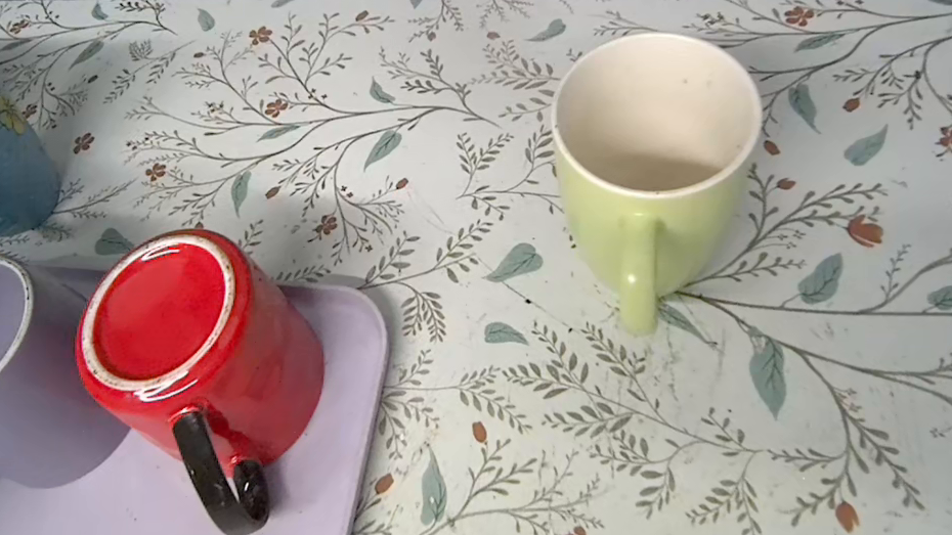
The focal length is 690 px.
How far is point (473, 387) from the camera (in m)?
0.340
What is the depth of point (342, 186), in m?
0.425
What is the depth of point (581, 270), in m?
0.362
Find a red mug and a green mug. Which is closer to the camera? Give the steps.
Red mug: pixel (192, 339), depth ≈ 28.5 cm
Green mug: pixel (653, 160), depth ≈ 35.3 cm
Comparison: 28.5 < 35.3
Answer: red mug
